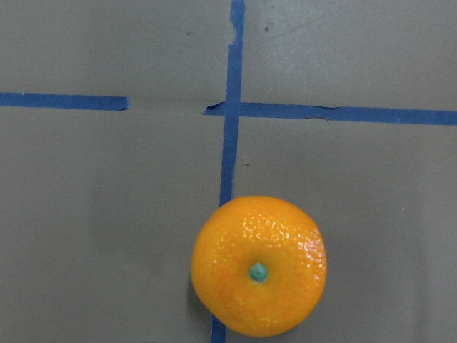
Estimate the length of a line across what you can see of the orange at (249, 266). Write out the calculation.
Actual size ~ 7.0 cm
Edges: (191, 266), (325, 266)
Size in pixels = 325 - 191 = 134 px
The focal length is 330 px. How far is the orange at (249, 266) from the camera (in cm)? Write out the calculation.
Distance from the camera = focal length * actual size / size in pixels = 330 * 7.0 / 134 = 17.2 cm
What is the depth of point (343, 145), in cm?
22.1
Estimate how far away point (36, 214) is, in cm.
22.3
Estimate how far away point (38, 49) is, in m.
0.232
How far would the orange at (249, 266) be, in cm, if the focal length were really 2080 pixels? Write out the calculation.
Distance from the camera = focal length * actual size / size in pixels = 2080 * 7.0 / 134 = 108.7 cm
